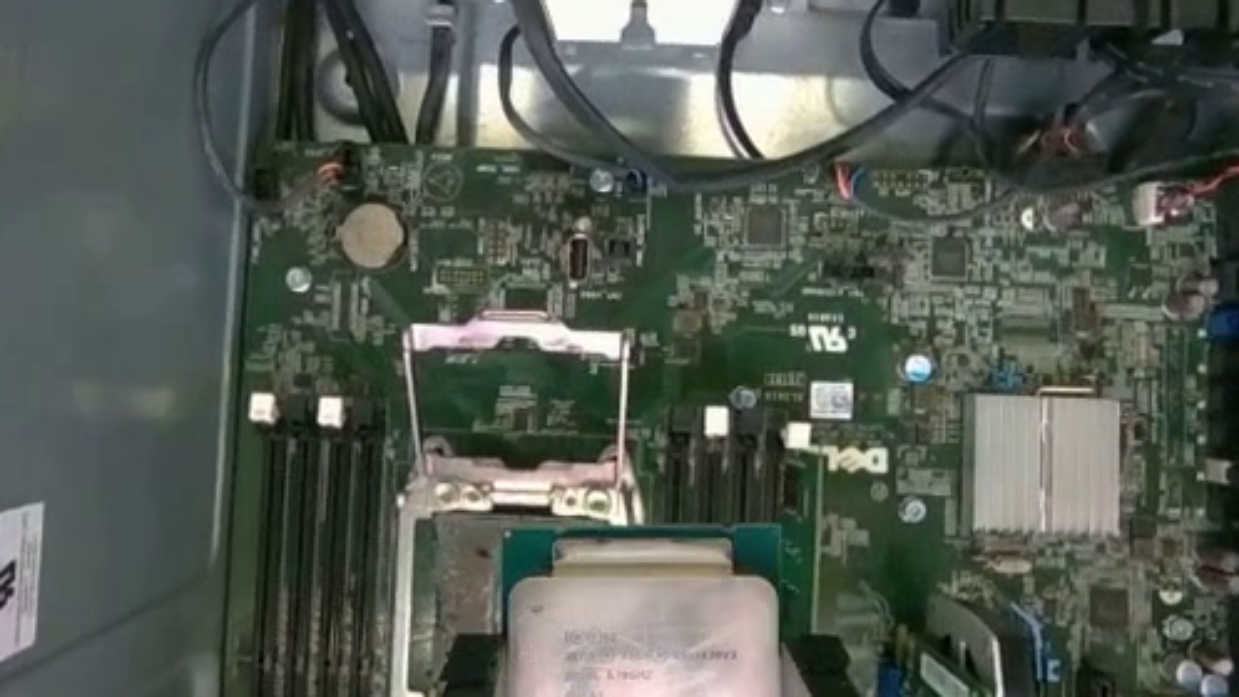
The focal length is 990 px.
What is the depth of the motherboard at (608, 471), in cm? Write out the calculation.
Actual size ≈ 30.2 cm
Edge pixels: (234, 456), (1206, 497)
Apparent size = √((1206 − 234)² + (497 − 456)²) = 973 px
Depth = focal length × actual size / apparent size = 990 × 30.2 / 973 = 30.7 cm
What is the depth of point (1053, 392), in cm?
30.0
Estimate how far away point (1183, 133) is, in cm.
30.3
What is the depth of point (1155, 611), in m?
0.301
